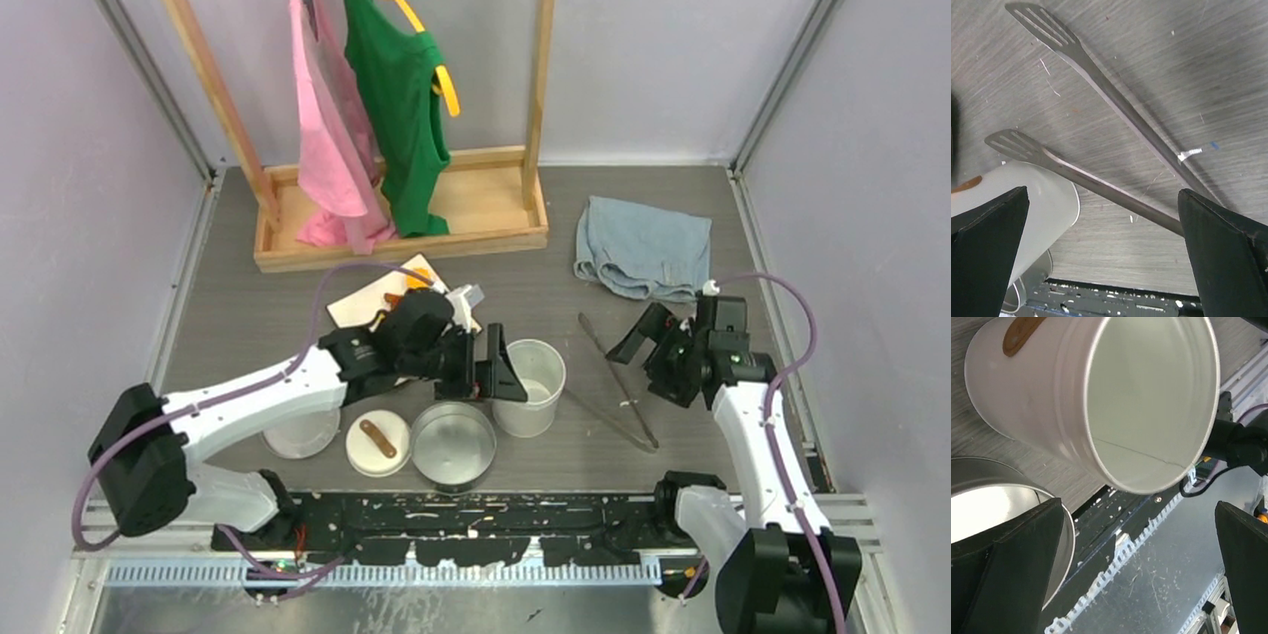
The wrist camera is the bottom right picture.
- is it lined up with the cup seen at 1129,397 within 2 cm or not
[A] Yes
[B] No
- [A] Yes
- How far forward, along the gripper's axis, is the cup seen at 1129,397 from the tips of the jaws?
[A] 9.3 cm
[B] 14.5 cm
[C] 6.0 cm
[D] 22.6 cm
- [A] 9.3 cm
